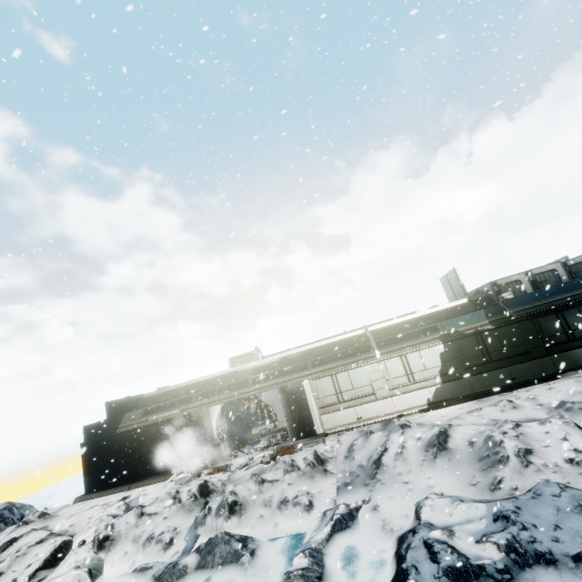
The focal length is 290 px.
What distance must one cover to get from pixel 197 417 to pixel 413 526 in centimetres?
1222

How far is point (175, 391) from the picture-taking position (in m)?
19.4

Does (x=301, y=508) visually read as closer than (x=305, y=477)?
Yes

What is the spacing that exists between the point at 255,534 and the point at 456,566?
6.29 metres

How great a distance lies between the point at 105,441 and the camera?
17.0 m

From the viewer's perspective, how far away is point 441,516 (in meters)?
7.44

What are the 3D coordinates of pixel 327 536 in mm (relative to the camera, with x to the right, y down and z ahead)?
(1014, 6751, 8016)

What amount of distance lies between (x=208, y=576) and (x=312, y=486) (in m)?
4.07

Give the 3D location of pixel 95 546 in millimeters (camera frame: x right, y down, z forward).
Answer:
(-6928, 9060, 10336)

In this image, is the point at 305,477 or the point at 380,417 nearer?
the point at 305,477

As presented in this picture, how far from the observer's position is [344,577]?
671cm

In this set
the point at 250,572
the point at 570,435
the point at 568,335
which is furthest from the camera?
the point at 568,335

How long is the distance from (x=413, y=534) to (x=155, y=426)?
14.5 m

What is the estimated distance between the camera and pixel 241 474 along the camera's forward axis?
1323 cm

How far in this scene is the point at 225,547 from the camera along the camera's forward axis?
8477 mm

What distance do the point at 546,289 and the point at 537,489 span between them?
34.0 feet

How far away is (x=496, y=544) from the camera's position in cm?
586

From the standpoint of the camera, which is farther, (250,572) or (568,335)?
(568,335)

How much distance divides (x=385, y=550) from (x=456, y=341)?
975 centimetres

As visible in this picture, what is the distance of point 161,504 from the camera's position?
11.6 metres

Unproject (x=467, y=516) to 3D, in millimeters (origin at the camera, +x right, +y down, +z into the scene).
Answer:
(4371, 5562, 7191)

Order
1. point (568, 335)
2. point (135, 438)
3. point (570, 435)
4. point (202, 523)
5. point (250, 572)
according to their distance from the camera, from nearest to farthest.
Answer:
point (250, 572)
point (570, 435)
point (202, 523)
point (568, 335)
point (135, 438)

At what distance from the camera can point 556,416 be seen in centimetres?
1003
